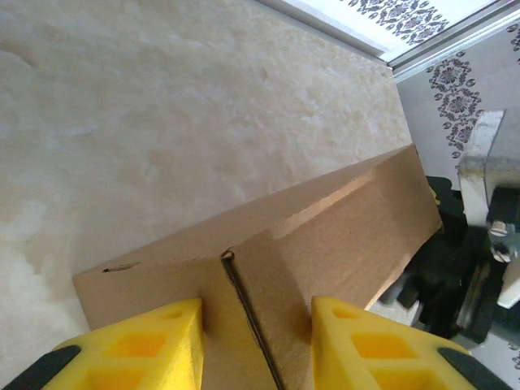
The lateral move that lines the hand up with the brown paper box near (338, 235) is 3.0 centimetres to the right.
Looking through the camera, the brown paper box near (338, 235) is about 11.9 centimetres away.
